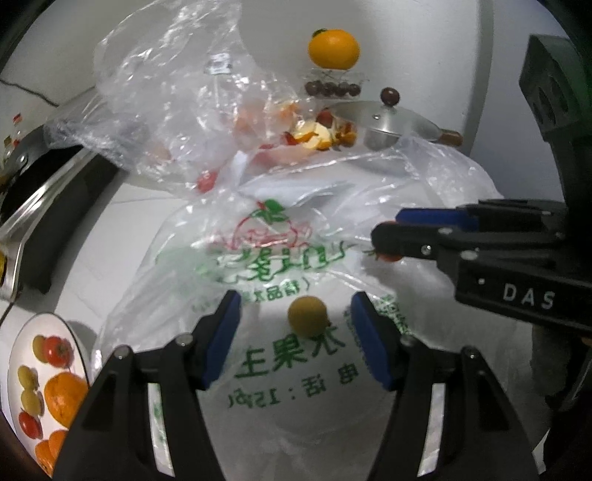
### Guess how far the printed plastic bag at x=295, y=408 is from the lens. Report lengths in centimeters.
10.5 cm

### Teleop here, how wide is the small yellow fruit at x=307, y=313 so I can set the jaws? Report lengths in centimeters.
2.3 cm

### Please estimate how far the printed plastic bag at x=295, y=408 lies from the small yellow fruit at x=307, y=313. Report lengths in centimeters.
6.0 cm

